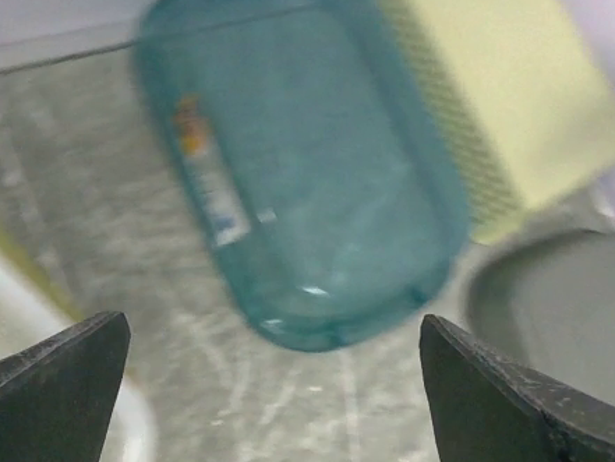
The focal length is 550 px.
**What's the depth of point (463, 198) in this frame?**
22.7 inches

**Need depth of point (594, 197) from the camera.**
26.8 inches

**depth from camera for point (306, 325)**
19.5 inches

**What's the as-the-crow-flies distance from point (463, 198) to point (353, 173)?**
4.7 inches

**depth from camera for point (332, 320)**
20.0 inches

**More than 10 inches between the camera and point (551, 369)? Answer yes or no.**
yes

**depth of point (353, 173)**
22.1 inches

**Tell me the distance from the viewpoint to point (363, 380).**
19.8 inches

